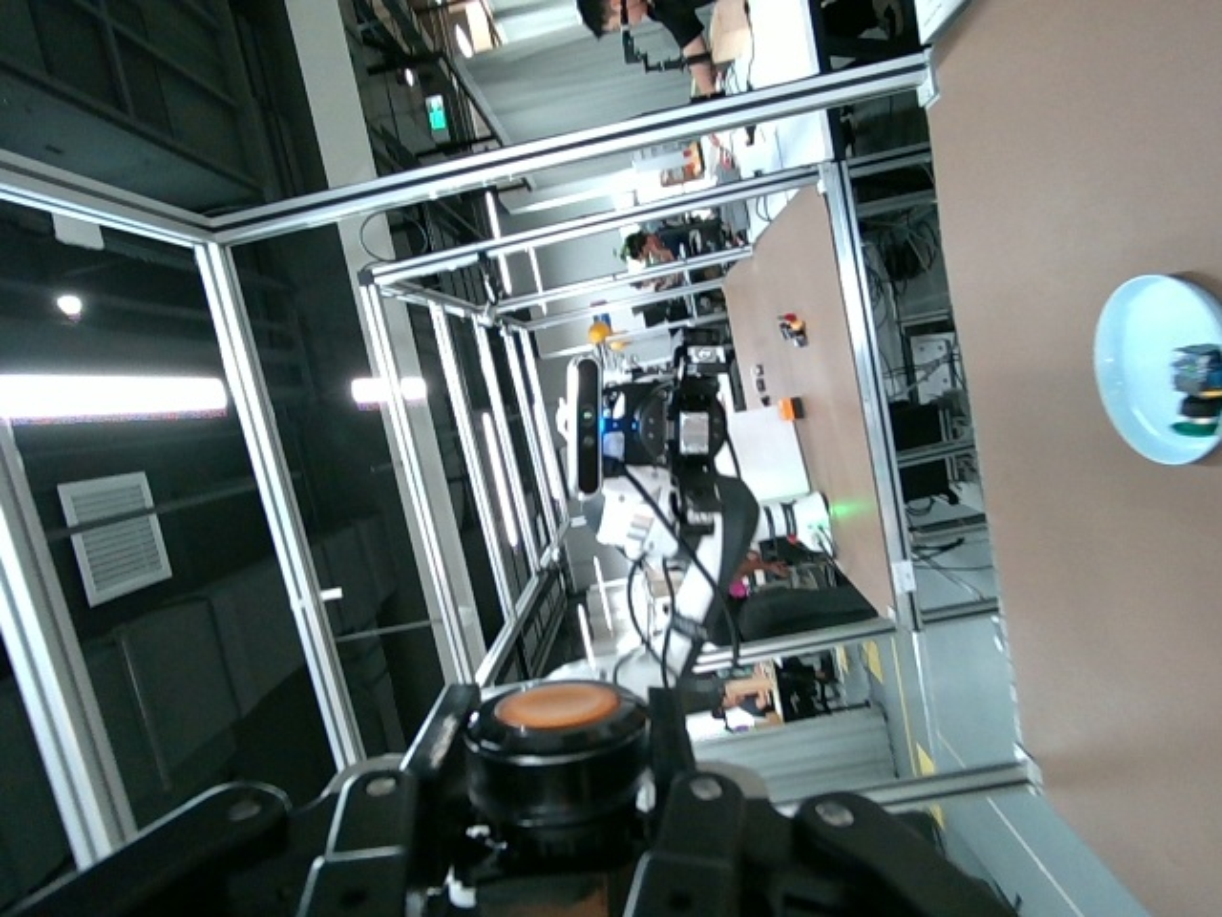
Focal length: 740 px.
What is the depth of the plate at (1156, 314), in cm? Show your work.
Actual size ≈ 18.1 cm
Opposite edges: (1158, 276), (1158, 461)
Size in pixels = 461 - 276 = 185 px
Distance from the camera = focal length × actual size / size in pixels = 740 × 18.1 / 185 = 72.4 cm
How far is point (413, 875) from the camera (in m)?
0.093
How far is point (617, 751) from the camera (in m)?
0.142
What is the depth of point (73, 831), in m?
0.759
